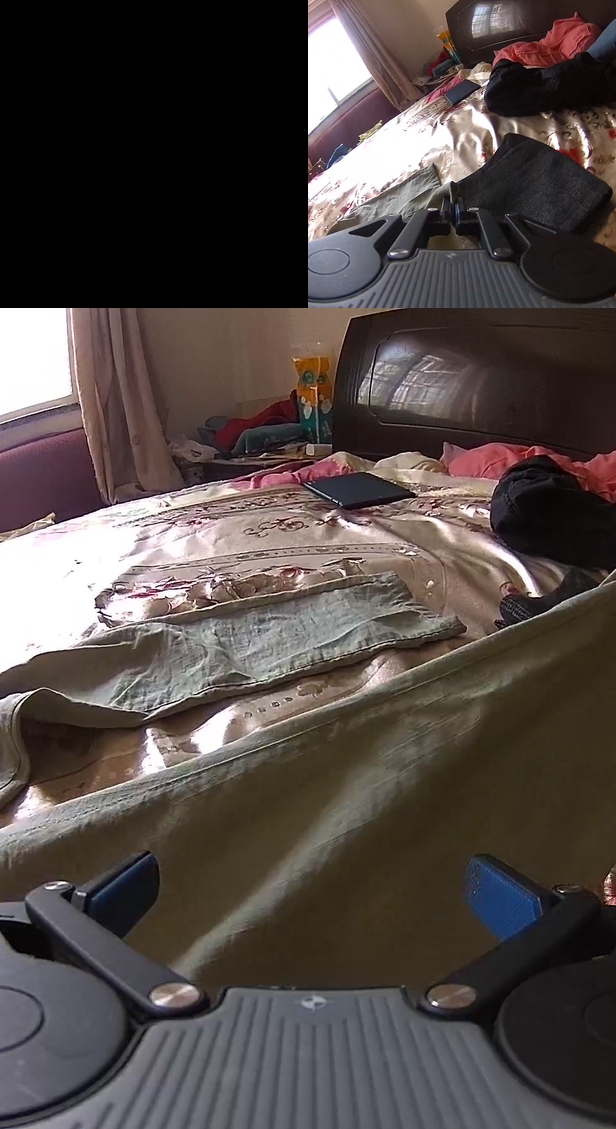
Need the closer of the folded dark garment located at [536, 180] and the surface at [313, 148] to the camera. the folded dark garment located at [536, 180]
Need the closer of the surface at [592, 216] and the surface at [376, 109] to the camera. the surface at [592, 216]
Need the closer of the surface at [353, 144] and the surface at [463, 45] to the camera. the surface at [463, 45]
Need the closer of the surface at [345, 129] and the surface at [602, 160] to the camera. the surface at [602, 160]
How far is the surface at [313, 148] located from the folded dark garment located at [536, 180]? 2.6 m
